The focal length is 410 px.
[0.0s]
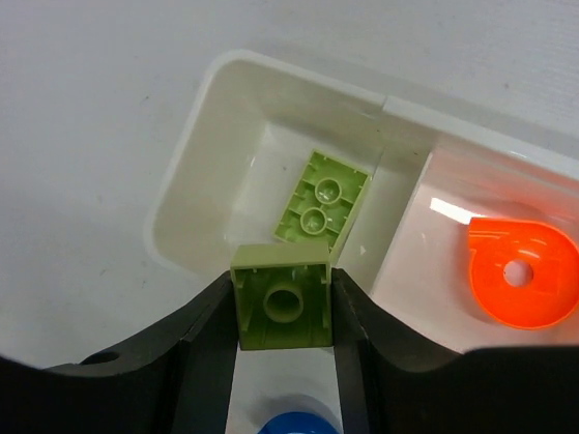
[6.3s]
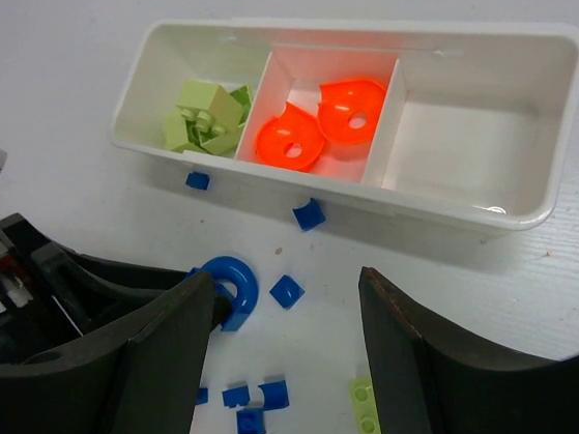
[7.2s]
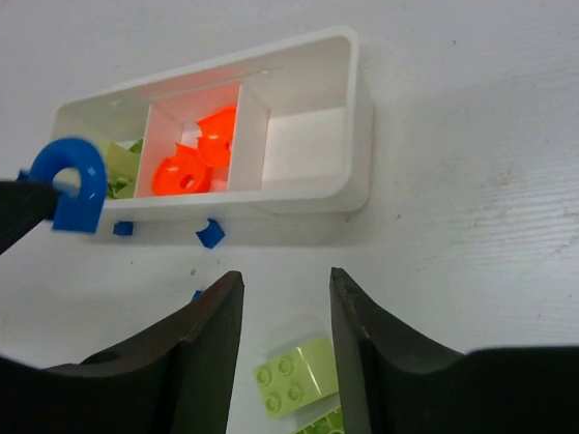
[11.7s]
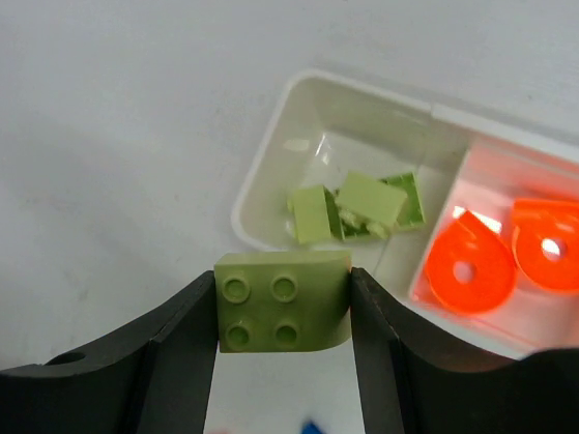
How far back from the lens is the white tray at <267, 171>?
The depth of the white tray at <267, 171> is 228 mm.
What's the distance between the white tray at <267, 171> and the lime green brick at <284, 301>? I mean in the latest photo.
The Euclidean distance from the white tray at <267, 171> to the lime green brick at <284, 301> measures 113 mm.
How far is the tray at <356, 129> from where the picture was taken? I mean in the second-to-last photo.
The camera sees the tray at <356, 129> at a depth of 218 mm.
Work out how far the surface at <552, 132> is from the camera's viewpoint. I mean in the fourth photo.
From the lens, the surface at <552, 132> is about 234 mm away.
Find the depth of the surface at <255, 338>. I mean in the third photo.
Seen from the camera, the surface at <255, 338> lies at a depth of 276 mm.
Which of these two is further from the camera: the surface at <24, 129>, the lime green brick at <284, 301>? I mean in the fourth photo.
Between the lime green brick at <284, 301> and the surface at <24, 129>, the one that lies farther from the camera is the surface at <24, 129>.
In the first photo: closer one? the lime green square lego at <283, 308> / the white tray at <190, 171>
In the depth comparison of the lime green square lego at <283, 308> and the white tray at <190, 171>, the closer one is the lime green square lego.
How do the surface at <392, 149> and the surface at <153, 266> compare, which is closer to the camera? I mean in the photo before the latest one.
Between the surface at <392, 149> and the surface at <153, 266>, the lens is nearest to the surface at <392, 149>.
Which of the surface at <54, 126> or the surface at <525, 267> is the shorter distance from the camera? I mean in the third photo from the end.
Depth-wise, of the surface at <54, 126> and the surface at <525, 267>, the nearer is the surface at <525, 267>.
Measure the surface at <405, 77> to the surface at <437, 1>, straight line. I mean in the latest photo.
The surface at <405, 77> and the surface at <437, 1> sit about 53 mm from each other.
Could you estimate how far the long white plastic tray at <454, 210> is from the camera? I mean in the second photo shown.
The distance from the camera to the long white plastic tray at <454, 210> comes out to 182 mm.
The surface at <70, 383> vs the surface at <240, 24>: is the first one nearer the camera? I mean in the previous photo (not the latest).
yep
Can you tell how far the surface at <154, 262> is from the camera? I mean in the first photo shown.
Along the camera's viewing axis, the surface at <154, 262> is 244 mm out.
